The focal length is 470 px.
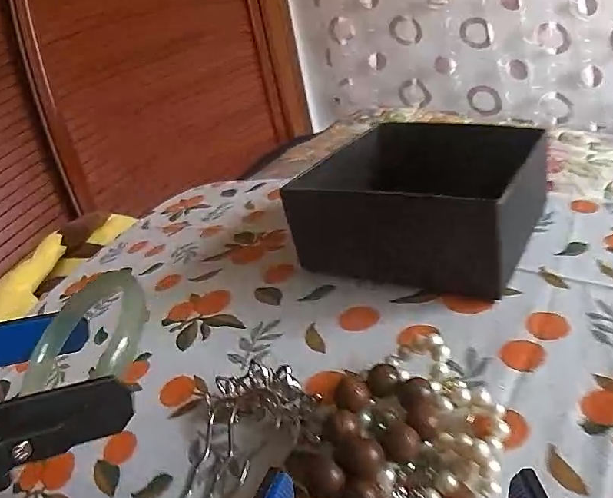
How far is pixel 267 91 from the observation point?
4.579 feet

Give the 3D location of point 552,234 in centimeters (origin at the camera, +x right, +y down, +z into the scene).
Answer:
(15.1, -1.5, 26.9)

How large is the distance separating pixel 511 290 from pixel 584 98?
1.943m

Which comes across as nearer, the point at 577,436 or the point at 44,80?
the point at 577,436

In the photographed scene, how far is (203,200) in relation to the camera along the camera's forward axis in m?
0.474

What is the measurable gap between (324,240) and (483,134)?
0.447ft

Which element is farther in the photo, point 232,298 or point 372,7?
point 372,7

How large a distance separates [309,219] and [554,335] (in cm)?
14.6

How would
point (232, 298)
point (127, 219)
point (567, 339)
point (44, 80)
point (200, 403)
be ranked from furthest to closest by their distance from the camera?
1. point (44, 80)
2. point (127, 219)
3. point (232, 298)
4. point (200, 403)
5. point (567, 339)

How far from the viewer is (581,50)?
1.622 metres

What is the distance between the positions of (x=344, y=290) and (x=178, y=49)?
1047 mm

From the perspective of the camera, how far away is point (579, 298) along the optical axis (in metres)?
0.212

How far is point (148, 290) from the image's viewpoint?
0.341 meters

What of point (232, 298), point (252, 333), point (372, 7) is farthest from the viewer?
point (372, 7)

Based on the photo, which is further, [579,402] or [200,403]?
[200,403]

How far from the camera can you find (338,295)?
0.266 m

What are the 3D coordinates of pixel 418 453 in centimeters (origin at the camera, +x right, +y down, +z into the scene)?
(3.6, 6.6, 14.2)

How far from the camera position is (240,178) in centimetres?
128.4

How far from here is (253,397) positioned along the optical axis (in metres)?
0.197

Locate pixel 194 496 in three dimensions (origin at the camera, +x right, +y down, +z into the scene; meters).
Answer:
(-0.049, 0.096, 0.170)

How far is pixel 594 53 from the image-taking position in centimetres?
159.7

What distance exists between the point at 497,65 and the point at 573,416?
205.2 centimetres

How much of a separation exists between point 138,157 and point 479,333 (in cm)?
98.7
